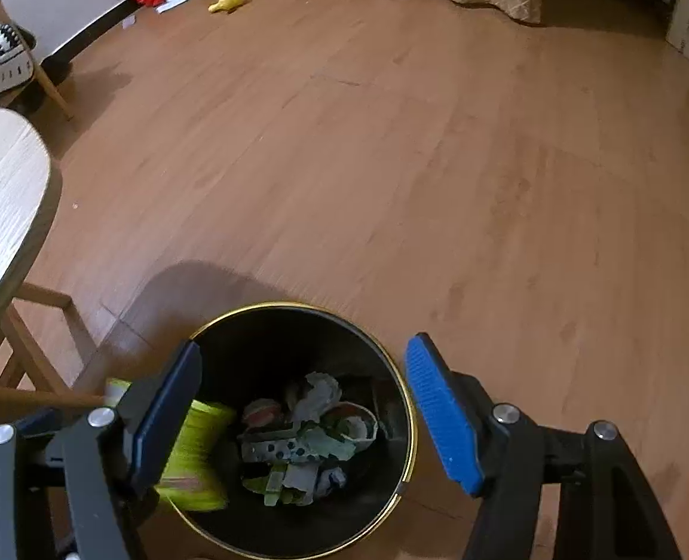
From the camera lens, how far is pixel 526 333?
0.57m

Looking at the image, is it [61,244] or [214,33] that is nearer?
[61,244]

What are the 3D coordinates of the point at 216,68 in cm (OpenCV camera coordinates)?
(-40.6, -68.6, 99.3)

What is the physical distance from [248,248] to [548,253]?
1.903ft

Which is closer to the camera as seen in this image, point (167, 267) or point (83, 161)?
point (167, 267)

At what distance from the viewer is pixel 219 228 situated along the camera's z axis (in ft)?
2.32

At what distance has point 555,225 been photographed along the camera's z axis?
2.140ft

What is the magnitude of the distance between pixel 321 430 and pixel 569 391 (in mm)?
415

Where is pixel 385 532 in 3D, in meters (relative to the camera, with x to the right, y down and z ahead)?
(0.072, 0.381, 0.454)

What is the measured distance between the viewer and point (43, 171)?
198mm

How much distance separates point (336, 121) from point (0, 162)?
0.73m

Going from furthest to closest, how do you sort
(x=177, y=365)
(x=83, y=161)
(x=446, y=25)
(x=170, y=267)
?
(x=446, y=25)
(x=83, y=161)
(x=170, y=267)
(x=177, y=365)

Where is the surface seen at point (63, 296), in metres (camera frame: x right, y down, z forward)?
(-0.618, 0.049, 0.637)

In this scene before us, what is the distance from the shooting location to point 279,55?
3.226 ft

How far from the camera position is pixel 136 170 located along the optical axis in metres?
0.81

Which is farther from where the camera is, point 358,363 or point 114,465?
point 358,363

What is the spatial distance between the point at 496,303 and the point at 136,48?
5.548 feet

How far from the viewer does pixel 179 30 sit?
1201 mm

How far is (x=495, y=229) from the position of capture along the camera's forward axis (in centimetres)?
65.8

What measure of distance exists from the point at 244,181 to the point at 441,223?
1.386 ft

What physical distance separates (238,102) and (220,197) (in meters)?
0.34

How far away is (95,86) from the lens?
1.08 meters

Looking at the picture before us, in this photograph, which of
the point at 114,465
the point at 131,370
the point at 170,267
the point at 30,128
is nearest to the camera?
the point at 114,465
